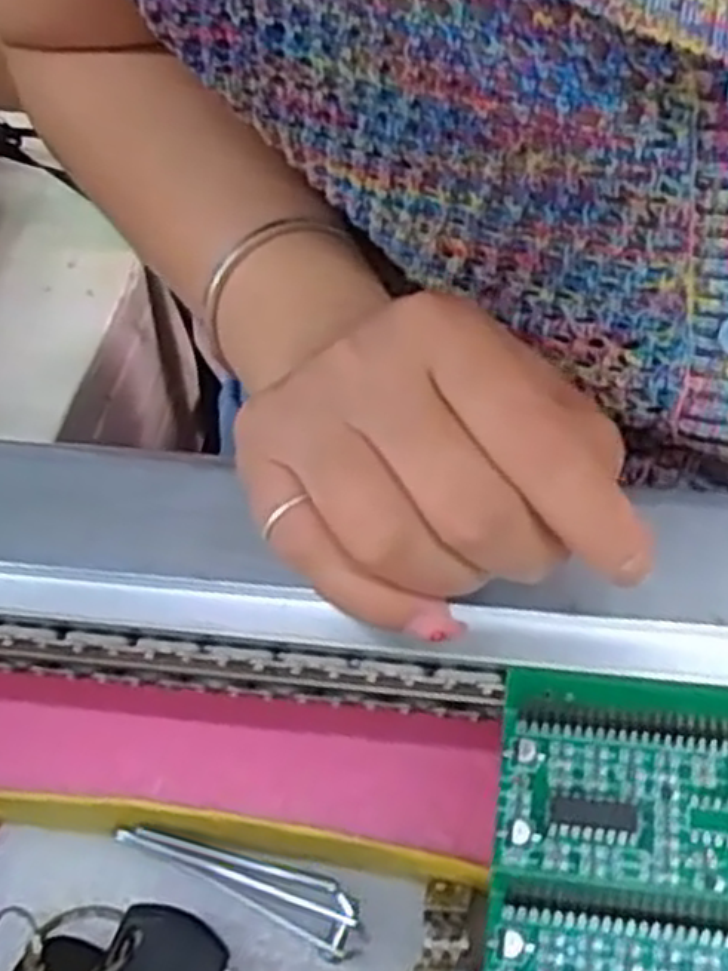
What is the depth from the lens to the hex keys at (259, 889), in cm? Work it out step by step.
Edges: (122, 827), (348, 956)
True size across the line of sight ≈ 7.4 cm
Apparent size = √((348 − 122)² + (956 − 827)²) = 260 px
Focal length ≈ 1040 px
Depth = focal length × true size ÷ apparent size = 1040 × 7.4 ÷ 260 = 29.6 cm
